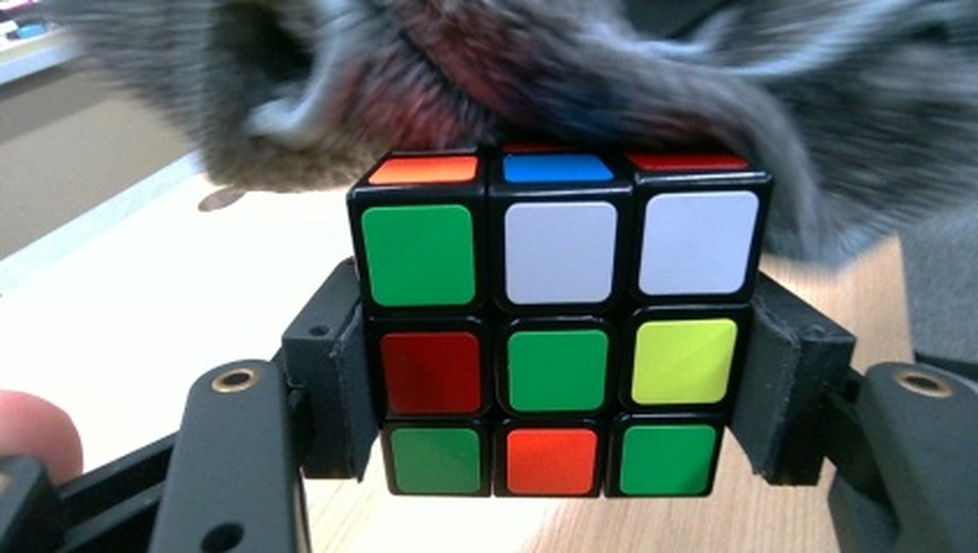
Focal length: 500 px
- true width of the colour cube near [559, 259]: 6 cm
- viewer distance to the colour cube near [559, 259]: 8 cm
